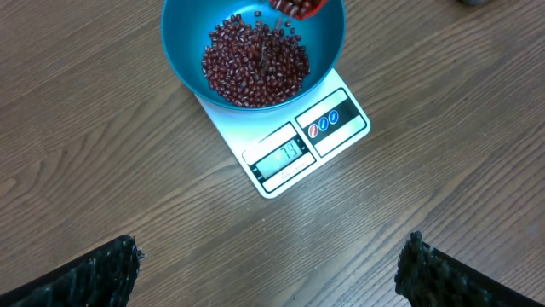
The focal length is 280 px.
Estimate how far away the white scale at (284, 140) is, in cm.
32.3
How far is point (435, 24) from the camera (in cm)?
35.3
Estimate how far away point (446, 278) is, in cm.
7.4
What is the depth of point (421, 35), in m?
0.351
